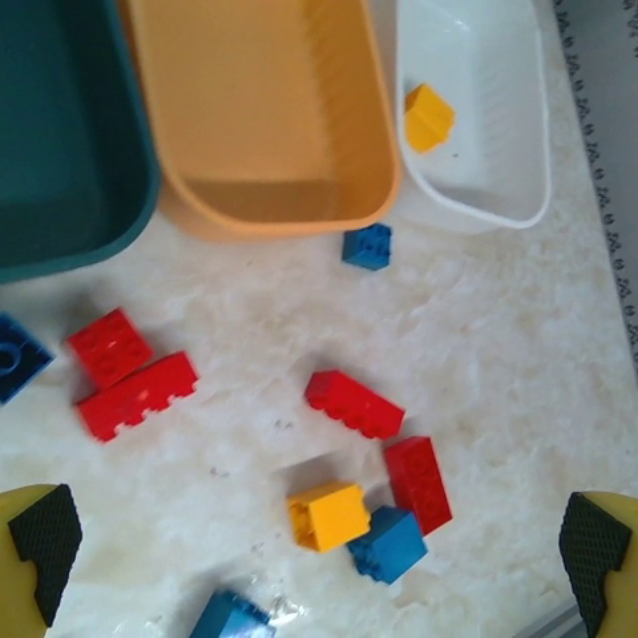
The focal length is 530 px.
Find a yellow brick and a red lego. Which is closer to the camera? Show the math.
Yellow brick: pixel (328, 515), depth: about 32.2 cm
Red lego: pixel (411, 459), depth: about 37.6 cm
Comparison: 32.2 < 37.6
Answer: yellow brick
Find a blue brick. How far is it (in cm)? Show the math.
Location: (364, 246)
Edges: (344, 245), (390, 248)
Apparent size = sqrt((390 - 344)^2 + (248 - 245)^2) = 46 px
True size: about 3.5 cm
Depth = focal length * true size / apparent size = 530 * 3.5 / 46 = 40.3 cm
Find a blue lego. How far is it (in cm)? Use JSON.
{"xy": [0, 358], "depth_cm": 24.3}
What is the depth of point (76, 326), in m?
0.295
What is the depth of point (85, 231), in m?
0.300
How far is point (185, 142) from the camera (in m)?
0.341
